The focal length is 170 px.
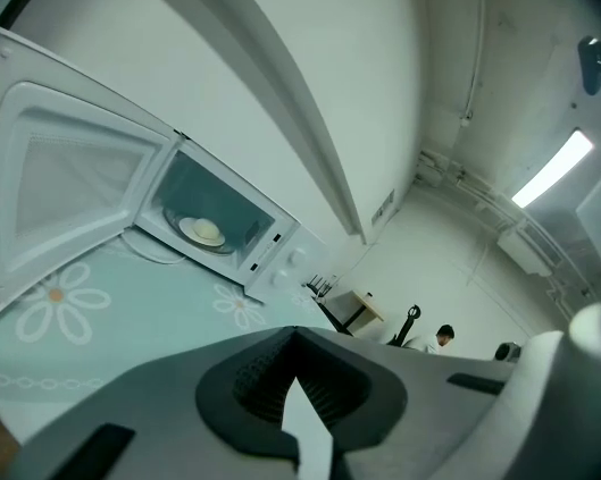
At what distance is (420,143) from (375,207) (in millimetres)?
1293

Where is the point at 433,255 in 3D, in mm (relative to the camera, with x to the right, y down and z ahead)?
(2295, 264, 2546)

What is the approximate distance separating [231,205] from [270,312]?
16.05 inches

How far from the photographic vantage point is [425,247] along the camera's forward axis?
8.676ft

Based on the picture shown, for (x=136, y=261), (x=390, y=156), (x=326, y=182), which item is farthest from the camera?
(x=390, y=156)

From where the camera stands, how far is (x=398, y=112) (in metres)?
1.199

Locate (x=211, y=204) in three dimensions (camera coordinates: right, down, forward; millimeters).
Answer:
(-329, -133, 589)

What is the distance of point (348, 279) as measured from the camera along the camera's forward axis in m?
3.037

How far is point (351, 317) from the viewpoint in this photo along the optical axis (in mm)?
2770

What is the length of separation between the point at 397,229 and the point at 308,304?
286.2cm

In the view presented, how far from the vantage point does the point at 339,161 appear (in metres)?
1.090

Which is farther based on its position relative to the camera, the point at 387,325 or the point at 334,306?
the point at 334,306

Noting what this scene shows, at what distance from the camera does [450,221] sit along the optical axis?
2559 mm

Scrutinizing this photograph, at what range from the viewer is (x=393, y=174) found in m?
1.951

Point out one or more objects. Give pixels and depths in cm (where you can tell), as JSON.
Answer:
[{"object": "person", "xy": [445, 338]}, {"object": "dish", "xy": [203, 230], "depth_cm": 43.6}]

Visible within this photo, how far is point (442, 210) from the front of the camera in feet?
8.782

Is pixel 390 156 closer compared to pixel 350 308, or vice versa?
pixel 390 156

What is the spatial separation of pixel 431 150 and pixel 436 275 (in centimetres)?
203.4
